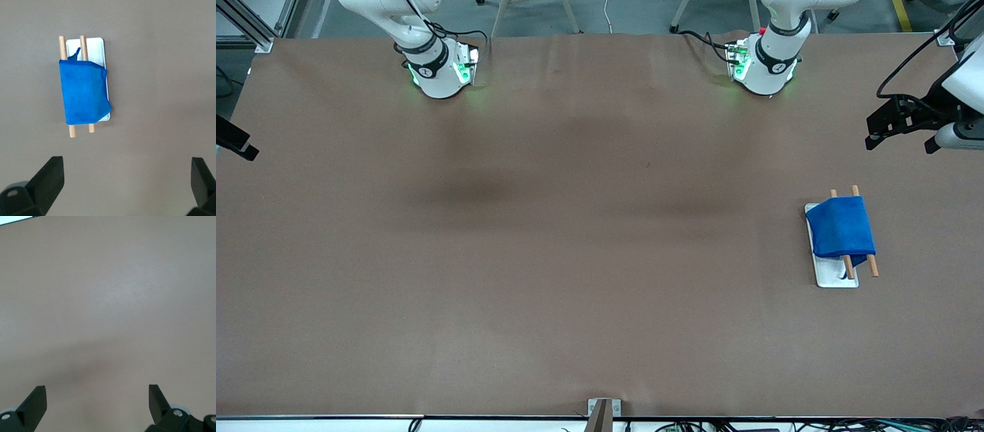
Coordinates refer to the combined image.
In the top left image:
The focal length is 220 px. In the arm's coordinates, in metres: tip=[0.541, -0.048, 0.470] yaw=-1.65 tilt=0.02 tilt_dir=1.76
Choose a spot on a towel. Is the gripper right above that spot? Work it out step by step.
Towel: pixel (84, 92)
Going straight down, the gripper lands at: (141, 94)
Offset right in the image ≈ -0.135 m
Offset up in the image ≈ 0.021 m
Image right, in the arm's axes = (cos(yaw), sin(yaw)) = (cos(-1.65), sin(-1.65)) = (-0.079, -0.997)
Image up, in the arm's axes = (-sin(yaw), cos(yaw)) = (0.997, -0.079)
Move = offset right × image right + offset up × image up = -0.135 × (-0.079, -0.997) + 0.021 × (0.997, -0.079) = (0.032, 0.133) m
New position = tip + move = (0.541, -0.048) + (0.032, 0.133) = (0.573, 0.085) m
Distance to move = √(0.032² + 0.133²) = 0.137 m
Lined up (within 0.02 m)? 0.137 ≥ 0.02, so no
